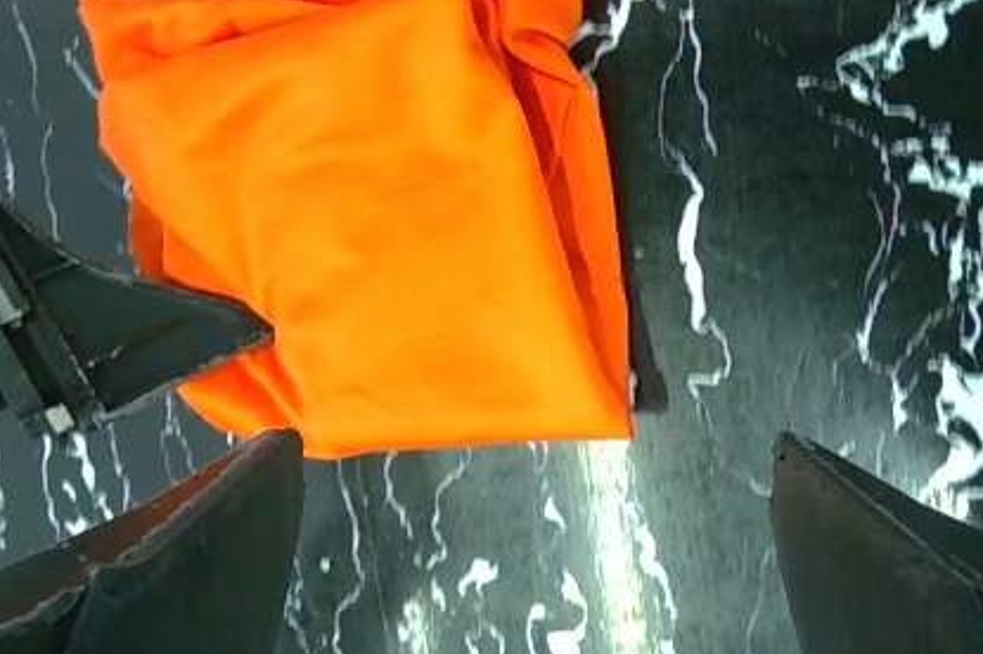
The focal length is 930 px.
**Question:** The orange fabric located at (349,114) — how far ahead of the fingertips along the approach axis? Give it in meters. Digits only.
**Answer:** 0.192

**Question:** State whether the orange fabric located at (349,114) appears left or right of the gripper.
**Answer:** left

